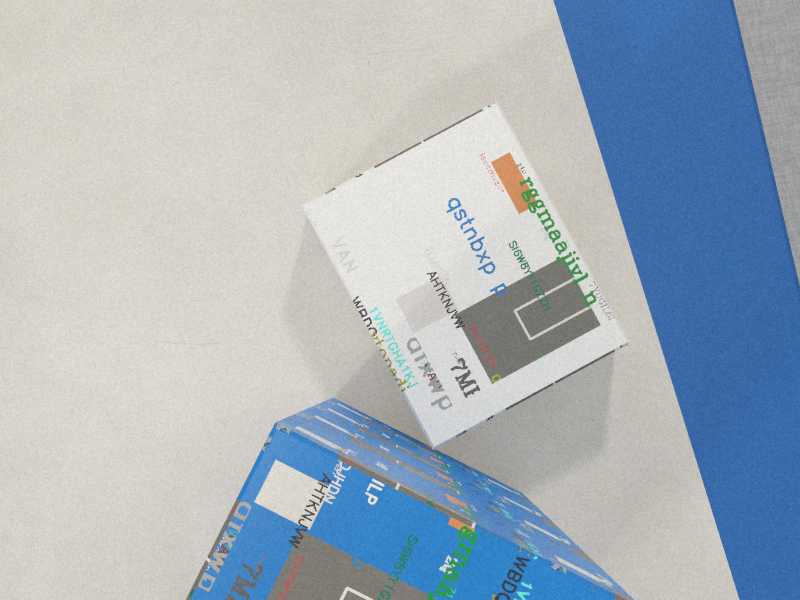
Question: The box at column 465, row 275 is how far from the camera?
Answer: 38 centimeters.

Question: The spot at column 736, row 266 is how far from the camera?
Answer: 41 centimeters.

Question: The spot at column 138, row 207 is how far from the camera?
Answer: 41 centimeters.

